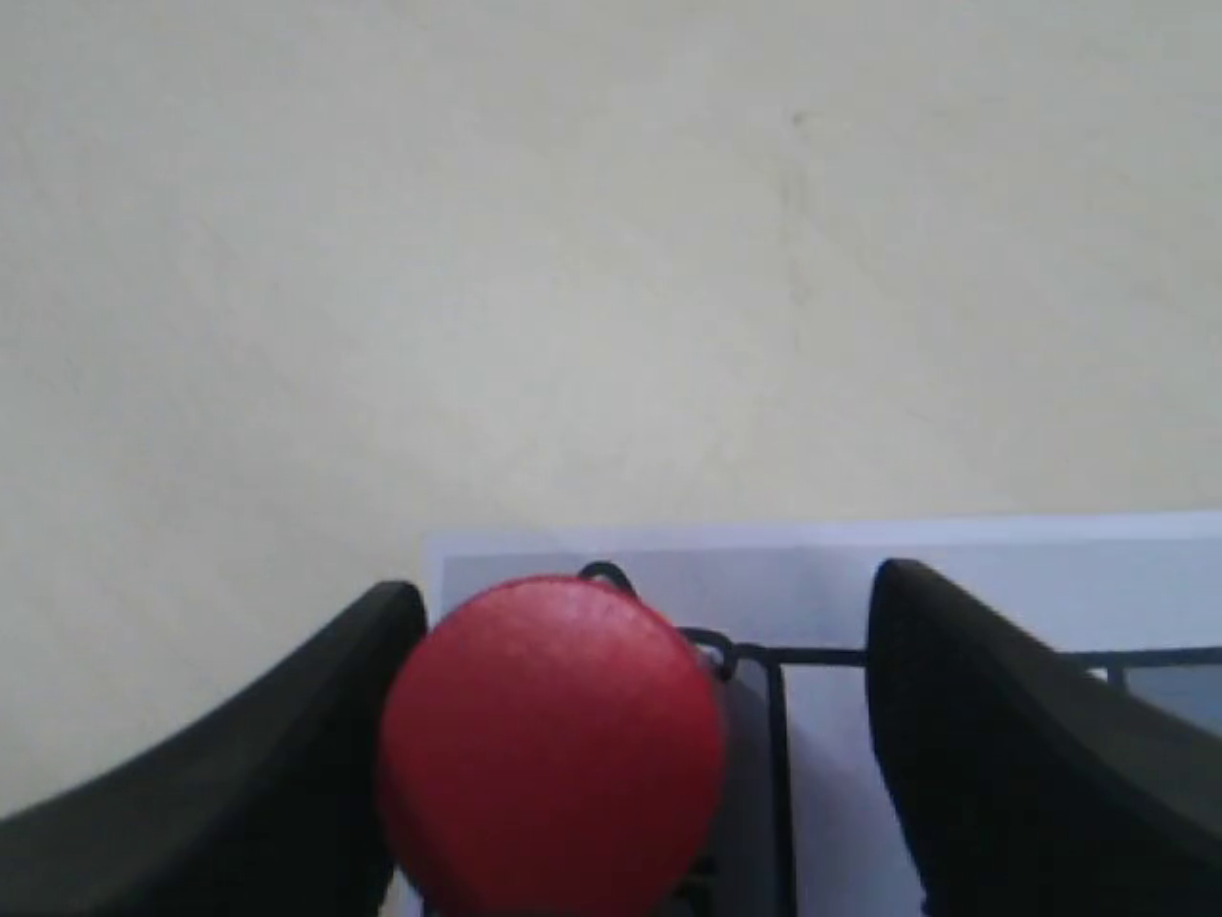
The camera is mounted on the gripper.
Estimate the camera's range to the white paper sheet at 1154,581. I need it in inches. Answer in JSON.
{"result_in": 5.5}
